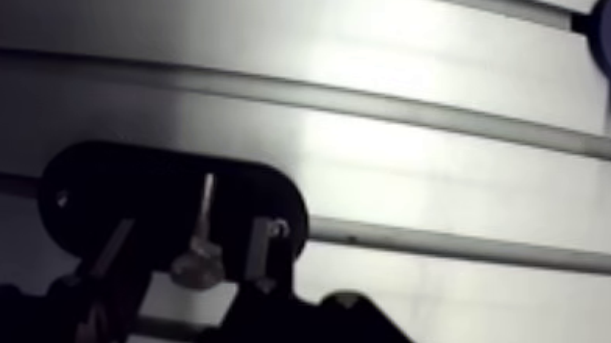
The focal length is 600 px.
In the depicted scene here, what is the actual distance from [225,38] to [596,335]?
0.677ft

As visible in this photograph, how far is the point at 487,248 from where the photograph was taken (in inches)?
9.53

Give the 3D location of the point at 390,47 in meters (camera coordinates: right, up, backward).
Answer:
(0.032, 0.047, -0.222)

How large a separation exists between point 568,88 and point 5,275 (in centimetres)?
24.6

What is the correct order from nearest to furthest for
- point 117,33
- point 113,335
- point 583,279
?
1. point 113,335
2. point 117,33
3. point 583,279

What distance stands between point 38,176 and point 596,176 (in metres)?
0.230

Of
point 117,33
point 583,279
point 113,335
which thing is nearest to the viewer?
point 113,335

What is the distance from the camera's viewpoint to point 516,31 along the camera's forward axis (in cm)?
22.4

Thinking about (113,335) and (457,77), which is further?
(457,77)

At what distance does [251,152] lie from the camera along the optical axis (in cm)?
22.5

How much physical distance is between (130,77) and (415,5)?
0.372ft

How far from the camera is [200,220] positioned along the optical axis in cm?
19.0

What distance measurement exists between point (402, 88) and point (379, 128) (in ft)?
0.059

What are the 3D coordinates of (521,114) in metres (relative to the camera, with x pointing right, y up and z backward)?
(0.086, 0.023, -0.228)

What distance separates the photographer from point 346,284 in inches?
9.16

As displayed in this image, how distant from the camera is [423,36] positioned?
0.730 ft

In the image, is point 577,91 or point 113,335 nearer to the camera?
point 113,335

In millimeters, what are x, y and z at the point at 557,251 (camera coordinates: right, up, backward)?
(110, -35, -244)

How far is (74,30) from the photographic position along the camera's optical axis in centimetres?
21.4

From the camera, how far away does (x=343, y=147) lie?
0.226 meters

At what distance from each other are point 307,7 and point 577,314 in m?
0.174

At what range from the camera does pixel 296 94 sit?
229mm

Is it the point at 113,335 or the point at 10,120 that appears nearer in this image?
the point at 113,335
